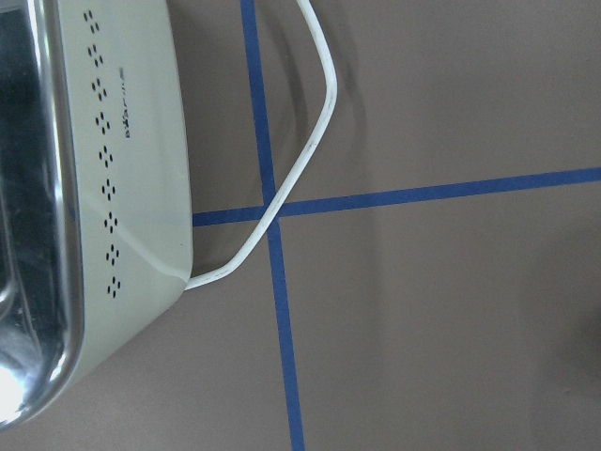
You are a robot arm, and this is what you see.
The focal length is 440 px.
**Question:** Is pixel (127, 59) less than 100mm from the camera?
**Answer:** No.

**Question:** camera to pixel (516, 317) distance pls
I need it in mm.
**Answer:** 327mm.

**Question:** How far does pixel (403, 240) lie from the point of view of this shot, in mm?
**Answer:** 324mm.

